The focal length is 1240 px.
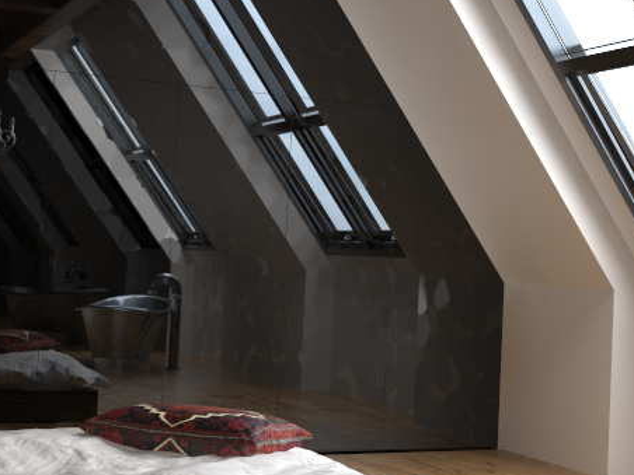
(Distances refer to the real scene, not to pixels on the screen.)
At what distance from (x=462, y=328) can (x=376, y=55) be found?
171 centimetres

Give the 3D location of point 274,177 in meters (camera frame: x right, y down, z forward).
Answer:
(-0.24, -0.34, 6.94)

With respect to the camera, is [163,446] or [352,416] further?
[352,416]

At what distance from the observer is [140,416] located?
4.54 meters

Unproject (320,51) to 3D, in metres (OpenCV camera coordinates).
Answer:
(0.02, -1.06, 7.06)

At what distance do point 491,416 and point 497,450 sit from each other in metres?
0.21

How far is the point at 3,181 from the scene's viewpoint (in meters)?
6.36

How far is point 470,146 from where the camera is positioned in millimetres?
6867

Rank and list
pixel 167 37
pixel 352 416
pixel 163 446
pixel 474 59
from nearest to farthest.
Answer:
1. pixel 163 446
2. pixel 474 59
3. pixel 167 37
4. pixel 352 416

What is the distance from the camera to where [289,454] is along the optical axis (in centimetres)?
432

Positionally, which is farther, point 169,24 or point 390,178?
point 390,178

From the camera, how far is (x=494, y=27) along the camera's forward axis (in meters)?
6.25

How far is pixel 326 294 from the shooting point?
7.07m

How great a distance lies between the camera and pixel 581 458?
675 cm

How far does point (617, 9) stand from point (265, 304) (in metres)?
2.56

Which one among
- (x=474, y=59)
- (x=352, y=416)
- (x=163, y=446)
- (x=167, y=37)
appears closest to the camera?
(x=163, y=446)

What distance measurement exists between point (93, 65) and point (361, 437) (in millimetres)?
2572

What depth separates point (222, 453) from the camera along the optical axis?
4.35 m

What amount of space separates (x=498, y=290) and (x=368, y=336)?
917 millimetres

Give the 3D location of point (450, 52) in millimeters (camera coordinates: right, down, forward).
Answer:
(699, -965, 6434)

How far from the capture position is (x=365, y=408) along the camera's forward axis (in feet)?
23.5

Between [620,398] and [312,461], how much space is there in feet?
9.23

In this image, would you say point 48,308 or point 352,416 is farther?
point 352,416
